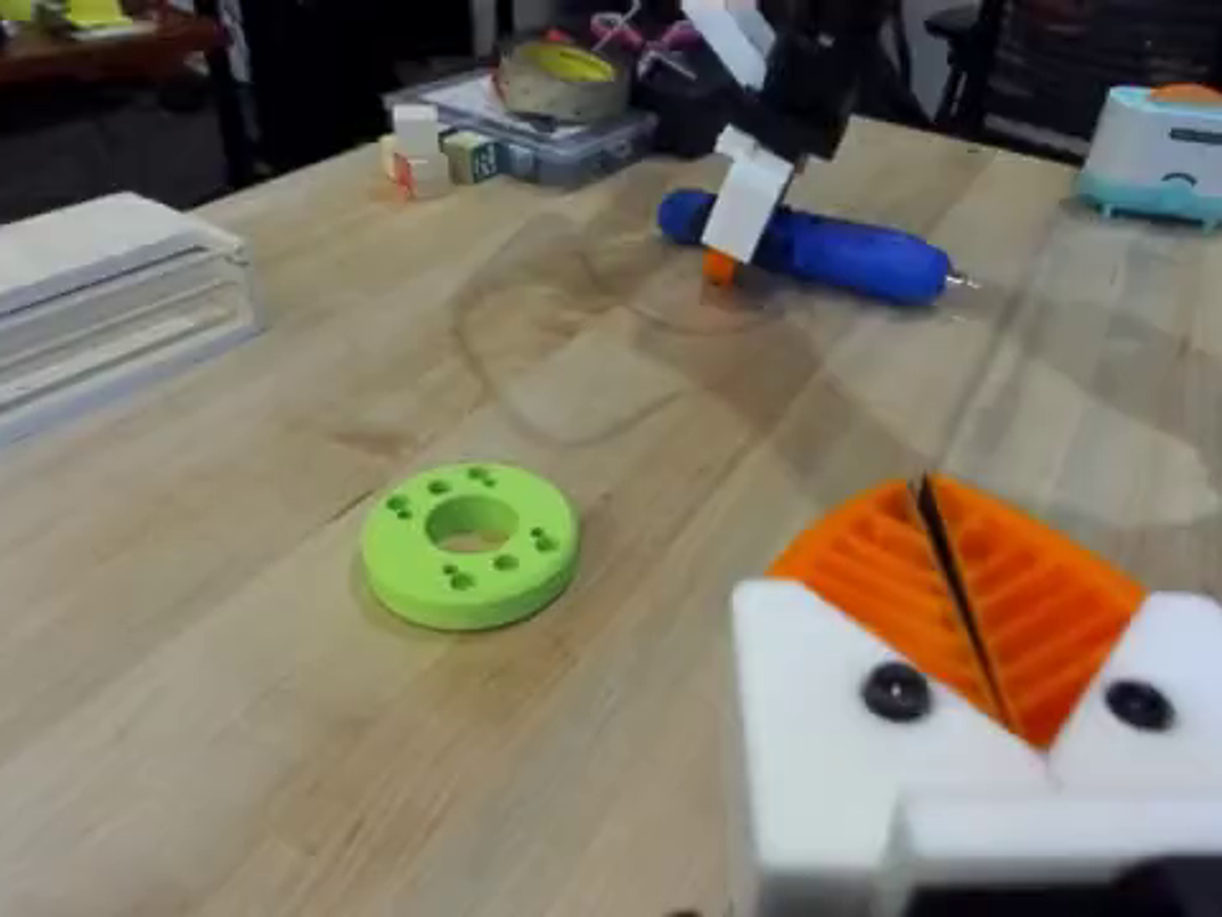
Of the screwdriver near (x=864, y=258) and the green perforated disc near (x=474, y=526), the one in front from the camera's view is the green perforated disc.
